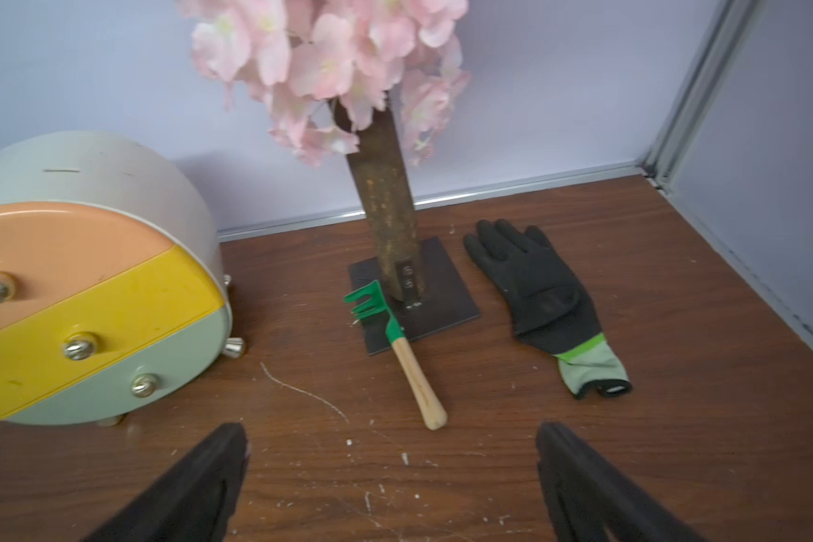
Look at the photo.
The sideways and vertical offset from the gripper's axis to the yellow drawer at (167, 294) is 7.8 inches to the left and 2.8 inches down.
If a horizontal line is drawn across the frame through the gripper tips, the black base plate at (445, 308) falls above it.
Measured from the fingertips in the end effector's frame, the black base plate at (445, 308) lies 3.4 inches to the right, 5.5 inches down and 10.7 inches forward.
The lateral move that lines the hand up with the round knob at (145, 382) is 9.7 inches to the left.
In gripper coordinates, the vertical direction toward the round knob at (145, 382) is down.
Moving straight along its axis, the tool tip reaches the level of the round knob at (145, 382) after 7.2 inches.
